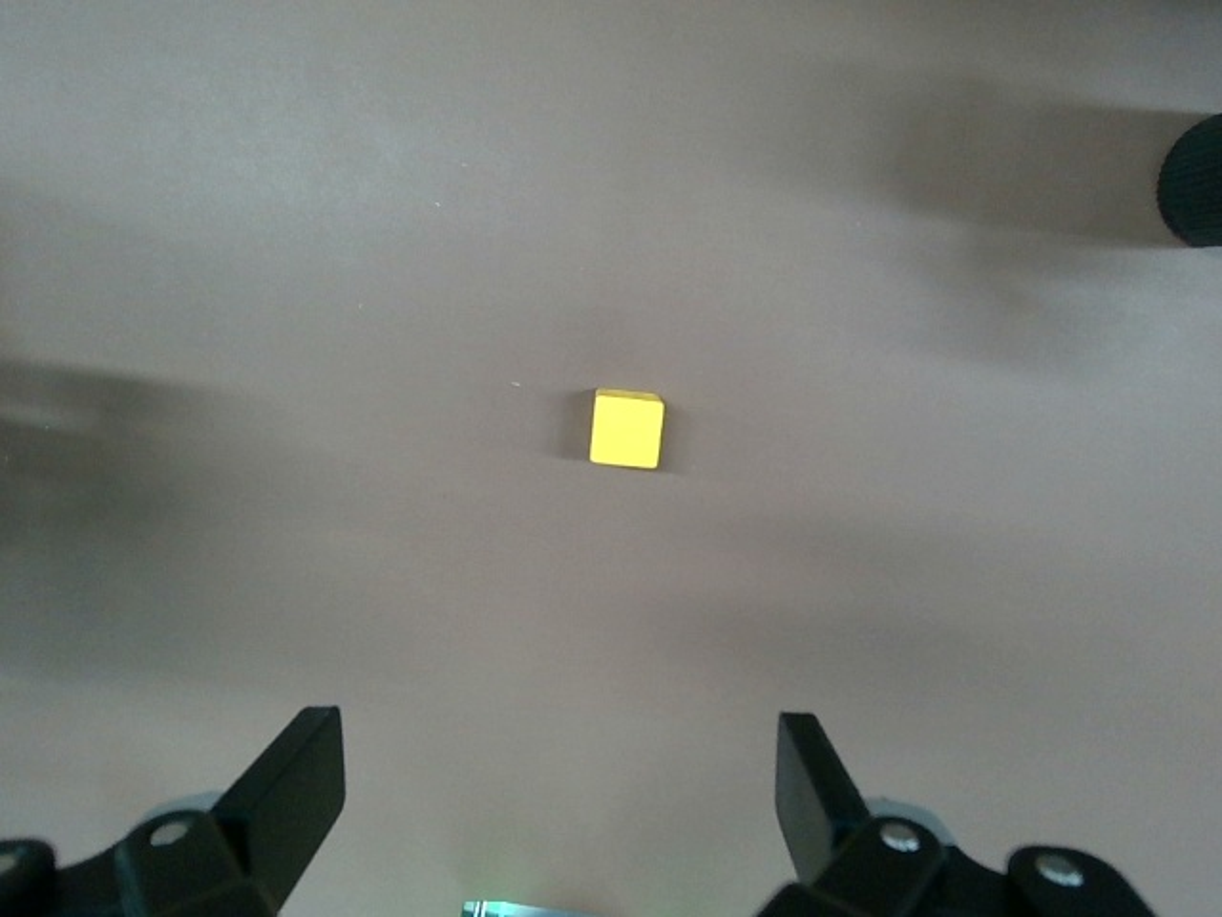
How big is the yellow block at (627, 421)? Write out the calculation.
Actual size ≈ 5.3 cm
Edge pixels: (624, 465), (630, 392)
Size in pixels = sqrt((630 - 624)^2 + (465 - 392)^2) = 73 px
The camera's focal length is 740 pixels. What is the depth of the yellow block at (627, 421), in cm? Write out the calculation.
Depth = focal length * actual size / size in pixels = 740 * 5.3 / 73 = 53.7 cm
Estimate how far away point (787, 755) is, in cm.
14.6
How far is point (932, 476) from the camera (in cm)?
59.6
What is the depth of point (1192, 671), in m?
0.64
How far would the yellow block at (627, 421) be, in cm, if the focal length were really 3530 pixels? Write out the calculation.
Depth = focal length * actual size / size in pixels = 3530 * 5.3 / 73 = 256.3 cm
